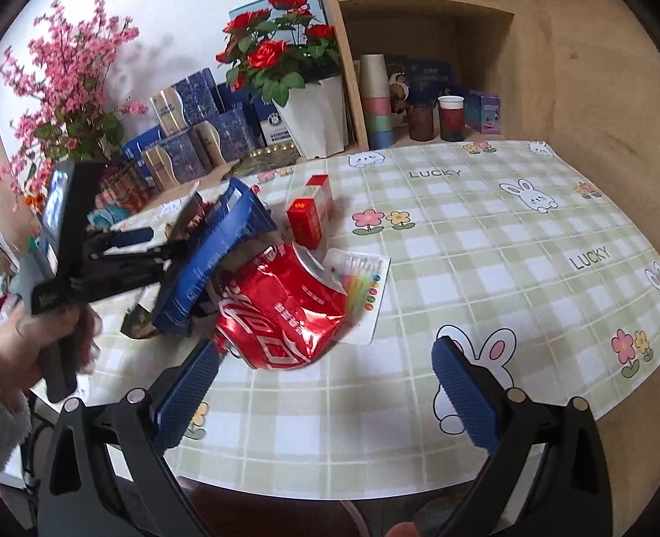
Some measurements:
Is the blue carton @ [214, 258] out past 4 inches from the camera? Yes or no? Yes
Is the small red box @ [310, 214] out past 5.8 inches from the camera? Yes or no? Yes
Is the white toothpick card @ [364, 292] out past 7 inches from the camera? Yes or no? Yes
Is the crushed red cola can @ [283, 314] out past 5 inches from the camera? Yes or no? Yes
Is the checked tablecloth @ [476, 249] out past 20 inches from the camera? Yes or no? No
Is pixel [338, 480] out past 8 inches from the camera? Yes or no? No
